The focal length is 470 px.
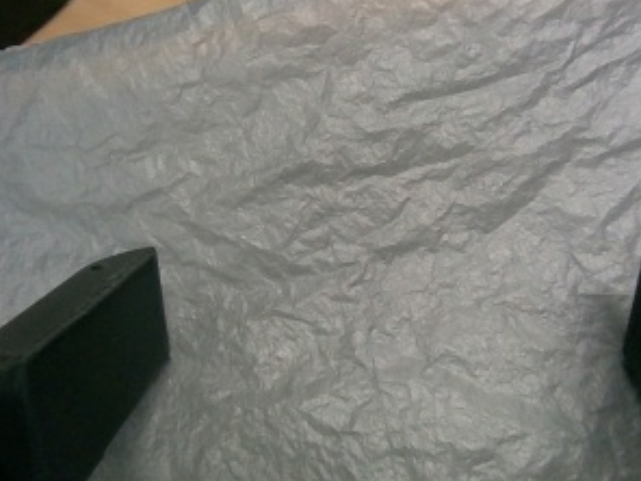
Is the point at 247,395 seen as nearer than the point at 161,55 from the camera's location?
Yes

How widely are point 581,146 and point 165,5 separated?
140 millimetres

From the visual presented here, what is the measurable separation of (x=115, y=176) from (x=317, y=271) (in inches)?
2.52

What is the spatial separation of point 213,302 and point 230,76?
70 millimetres

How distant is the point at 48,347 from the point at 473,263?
0.330ft

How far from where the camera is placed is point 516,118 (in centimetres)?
13.8

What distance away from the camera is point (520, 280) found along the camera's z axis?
4.91 inches

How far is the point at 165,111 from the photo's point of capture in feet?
0.474

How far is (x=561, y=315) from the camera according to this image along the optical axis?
120mm

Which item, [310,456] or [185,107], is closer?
[310,456]

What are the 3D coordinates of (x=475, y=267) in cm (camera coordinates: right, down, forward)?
(4.3, 0.7, 12.7)

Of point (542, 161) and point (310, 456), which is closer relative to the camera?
point (310, 456)

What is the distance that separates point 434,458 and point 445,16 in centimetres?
12.9

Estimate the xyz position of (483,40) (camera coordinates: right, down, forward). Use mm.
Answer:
(52, -64, 145)

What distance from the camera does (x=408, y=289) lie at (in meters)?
0.125

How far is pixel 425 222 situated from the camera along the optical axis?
0.426ft

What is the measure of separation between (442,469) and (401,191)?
7.2cm

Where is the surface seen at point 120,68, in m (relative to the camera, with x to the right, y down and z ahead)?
(-0.062, -0.053, 0.149)

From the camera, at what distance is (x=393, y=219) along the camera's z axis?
0.130 m

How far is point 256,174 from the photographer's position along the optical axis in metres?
0.136

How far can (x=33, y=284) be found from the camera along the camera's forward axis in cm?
13.0
